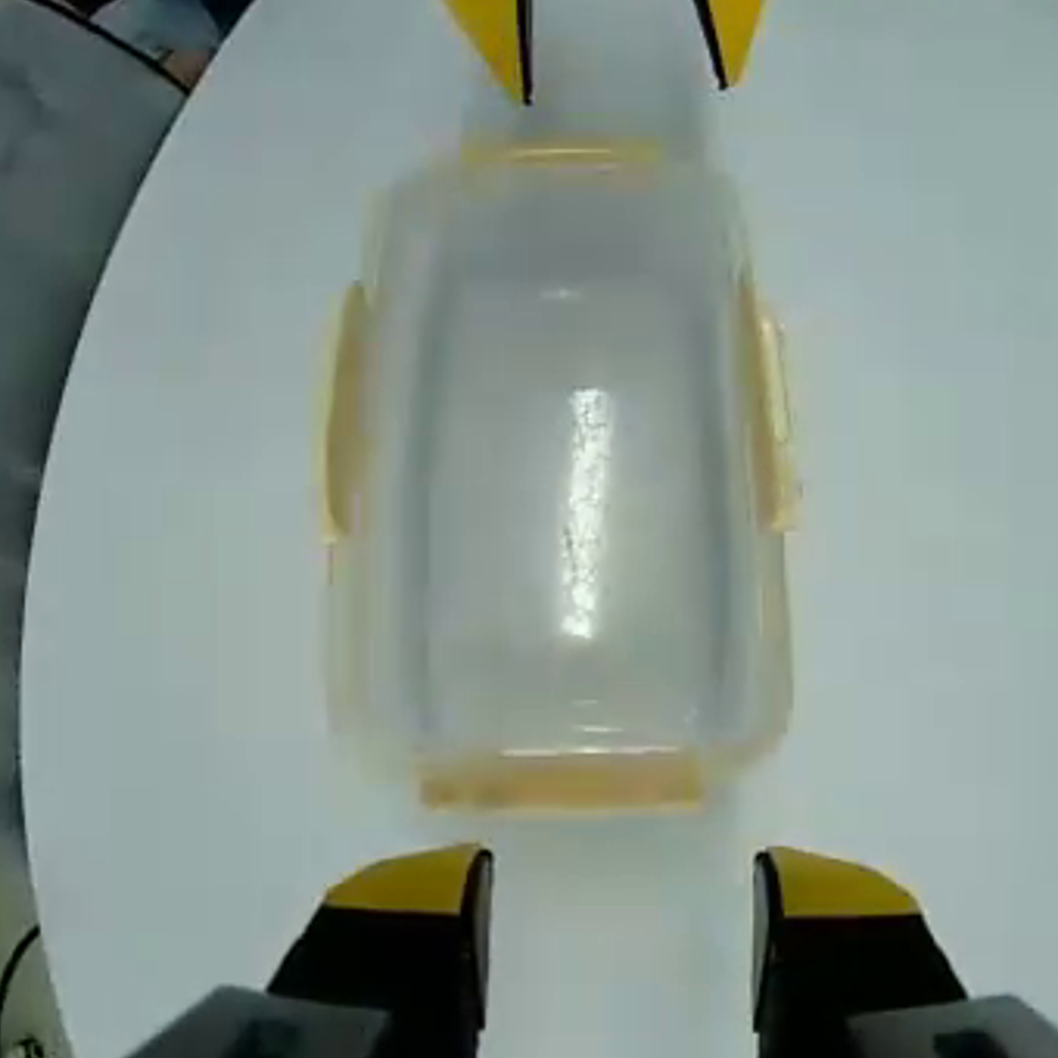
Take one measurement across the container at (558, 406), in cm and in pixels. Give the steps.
True span ≈ 17.0 cm
Opposite edges: (325, 479), (791, 479)
Apparent span = 791 - 325 = 466 px
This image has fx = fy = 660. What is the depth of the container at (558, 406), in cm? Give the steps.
Distance = focal length * true span / apparent span = 660 * 17.0 / 466 = 24.1 cm
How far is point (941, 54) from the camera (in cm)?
30.1
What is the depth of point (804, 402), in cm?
23.8
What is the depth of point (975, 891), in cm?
20.2
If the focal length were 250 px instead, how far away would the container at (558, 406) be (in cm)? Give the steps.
Distance = focal length * true span / apparent span = 250 * 17.0 / 466 = 9.1 cm
